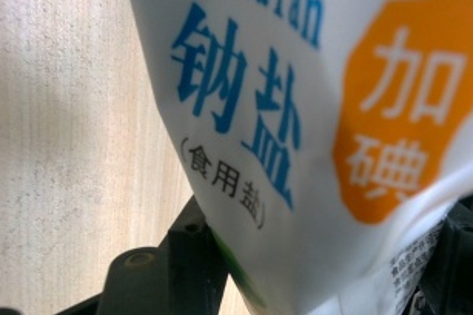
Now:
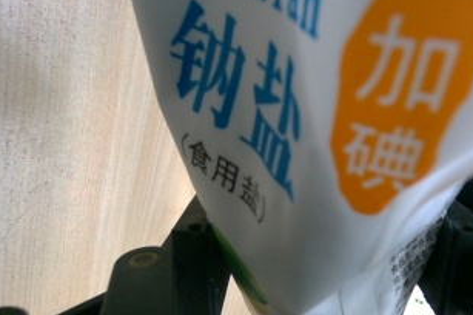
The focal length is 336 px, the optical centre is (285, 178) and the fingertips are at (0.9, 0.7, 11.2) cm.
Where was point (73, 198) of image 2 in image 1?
[102, 223]
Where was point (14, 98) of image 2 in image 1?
[38, 129]
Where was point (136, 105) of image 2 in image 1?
[155, 125]
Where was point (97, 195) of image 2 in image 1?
[126, 217]
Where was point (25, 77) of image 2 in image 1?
[47, 108]
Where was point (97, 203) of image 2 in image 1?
[126, 225]
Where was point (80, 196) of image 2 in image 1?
[109, 220]
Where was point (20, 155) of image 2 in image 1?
[49, 184]
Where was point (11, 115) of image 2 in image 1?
[37, 145]
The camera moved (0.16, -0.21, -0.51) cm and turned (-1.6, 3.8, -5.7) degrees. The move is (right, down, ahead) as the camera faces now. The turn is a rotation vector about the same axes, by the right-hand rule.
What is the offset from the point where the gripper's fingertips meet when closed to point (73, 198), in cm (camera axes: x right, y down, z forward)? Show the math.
Same point in image 1: (102, 223)
Lens distortion: small
Without the rotation = (102, 223) rotated by (1.6, -3.8, 5.7) degrees = (69, 195)
Shift in x = 69 - 73 = -4 px, too small to triangulate
Depth by eye ~ 17.0 cm
Right of the camera ~ -10.9 cm
Down from the camera ~ 1.0 cm
From the fingertips = (right, down, depth) - fingertips = (-10.9, 1.0, 17.0) - (0.9, 0.7, 11.2) = (-11.8, 0.3, 5.8) cm
Between the fingers? no
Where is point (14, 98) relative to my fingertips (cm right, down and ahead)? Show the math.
Same point in image 1: (38, 129)
Lens distortion: small
Without the rotation = (38, 129) rotated by (1.6, -3.8, 5.7) degrees = (7, 90)
Shift in y = 90 - 98 = -8 px, too small to triangulate
Depth by eye ~ 13.4 cm
Right of the camera = (x - centre x) * depth / focal length = (14 - 285) * 13.4 / 336 = -10.8 cm
Down from the camera = (y - centre y) * depth / focal length = (98 - 178) * 13.4 / 336 = -3.2 cm
From the fingertips = (right, down, depth) - fingertips = (-10.8, -3.2, 13.4) - (0.9, 0.7, 11.2) = (-11.7, -3.9, 2.2) cm
Between the fingers? no
